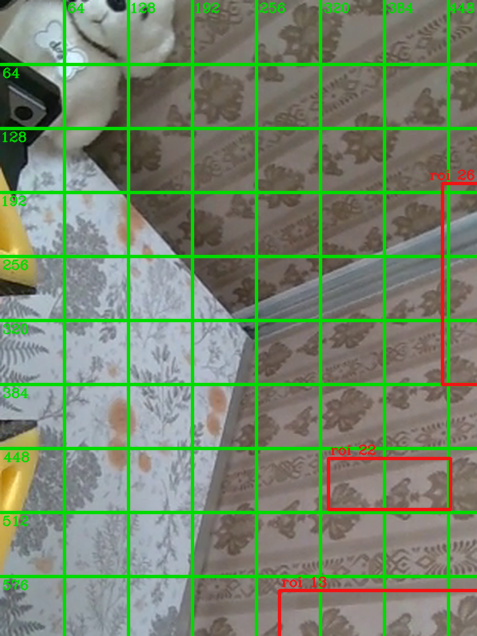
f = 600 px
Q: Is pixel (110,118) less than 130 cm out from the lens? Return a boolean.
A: true
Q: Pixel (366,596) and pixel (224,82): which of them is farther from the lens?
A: pixel (224,82)
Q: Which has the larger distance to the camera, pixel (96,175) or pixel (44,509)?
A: pixel (96,175)
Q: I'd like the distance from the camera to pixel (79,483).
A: 57.5 cm
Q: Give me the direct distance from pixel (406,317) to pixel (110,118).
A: 45.1 cm
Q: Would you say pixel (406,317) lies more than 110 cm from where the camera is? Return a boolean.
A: false
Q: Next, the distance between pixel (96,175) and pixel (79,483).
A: 38.6 cm
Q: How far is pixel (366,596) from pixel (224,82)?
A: 59.3 cm
